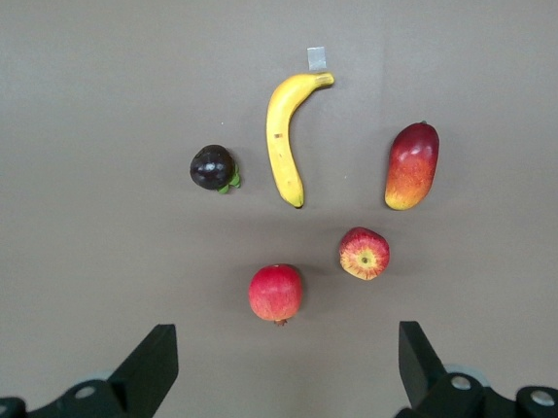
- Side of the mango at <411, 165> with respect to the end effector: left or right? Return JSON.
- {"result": "right"}
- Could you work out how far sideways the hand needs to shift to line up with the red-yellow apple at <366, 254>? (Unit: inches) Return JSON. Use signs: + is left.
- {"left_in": -3.1}
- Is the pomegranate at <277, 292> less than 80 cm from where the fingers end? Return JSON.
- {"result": true}
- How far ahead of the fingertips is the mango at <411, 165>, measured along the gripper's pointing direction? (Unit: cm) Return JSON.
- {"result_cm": 32.6}
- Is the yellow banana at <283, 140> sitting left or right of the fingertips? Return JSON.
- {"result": "left"}
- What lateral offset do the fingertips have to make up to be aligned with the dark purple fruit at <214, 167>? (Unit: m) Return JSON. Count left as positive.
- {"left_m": 0.121}
